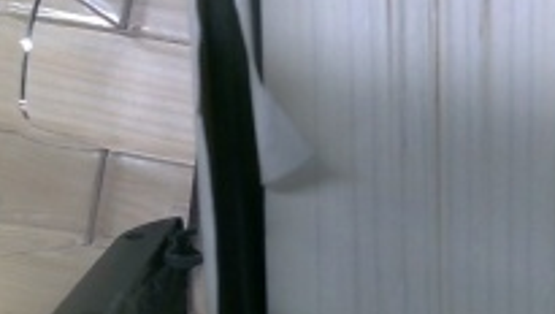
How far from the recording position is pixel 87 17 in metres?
0.288

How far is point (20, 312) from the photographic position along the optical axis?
0.935 ft

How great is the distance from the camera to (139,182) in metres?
0.280

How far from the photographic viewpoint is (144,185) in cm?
27.9

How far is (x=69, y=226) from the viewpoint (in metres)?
0.281

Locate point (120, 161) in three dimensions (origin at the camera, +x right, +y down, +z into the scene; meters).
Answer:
(-0.074, 0.002, 0.282)

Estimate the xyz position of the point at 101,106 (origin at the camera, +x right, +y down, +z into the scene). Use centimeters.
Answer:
(-8.2, -2.3, 28.4)

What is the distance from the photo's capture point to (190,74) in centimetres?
27.8

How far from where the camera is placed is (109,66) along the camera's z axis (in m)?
0.285

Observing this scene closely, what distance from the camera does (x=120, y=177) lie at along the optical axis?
28.1 cm

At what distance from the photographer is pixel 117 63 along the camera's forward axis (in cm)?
28.5
